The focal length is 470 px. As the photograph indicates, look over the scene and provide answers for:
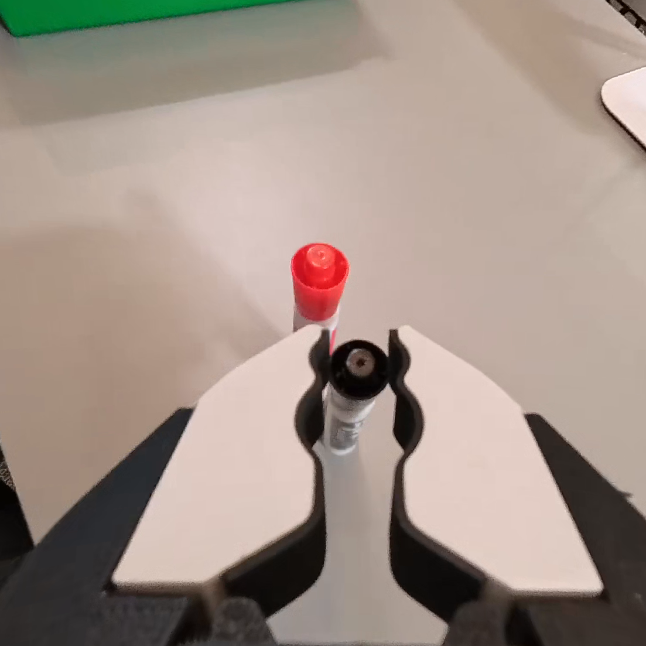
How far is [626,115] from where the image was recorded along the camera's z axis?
0.373 m

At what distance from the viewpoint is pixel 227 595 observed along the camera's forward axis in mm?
63

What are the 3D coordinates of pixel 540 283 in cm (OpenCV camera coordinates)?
(14.2, -2.4, 29.7)

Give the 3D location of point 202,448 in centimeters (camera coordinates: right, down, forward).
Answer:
(-2.1, 2.3, 8.6)

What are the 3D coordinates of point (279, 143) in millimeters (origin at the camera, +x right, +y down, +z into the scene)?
(-27, -122, 340)

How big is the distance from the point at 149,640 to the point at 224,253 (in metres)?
0.252

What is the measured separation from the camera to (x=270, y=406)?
0.097 metres

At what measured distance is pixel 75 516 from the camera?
7.4 centimetres

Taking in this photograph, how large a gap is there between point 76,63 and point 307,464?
0.384m

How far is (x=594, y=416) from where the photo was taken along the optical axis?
10.00 inches

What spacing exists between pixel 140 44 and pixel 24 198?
0.512 ft

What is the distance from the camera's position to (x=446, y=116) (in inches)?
14.36

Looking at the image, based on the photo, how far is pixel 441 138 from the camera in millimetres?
353

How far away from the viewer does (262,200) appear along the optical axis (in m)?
0.315

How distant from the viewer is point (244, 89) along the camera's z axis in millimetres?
363
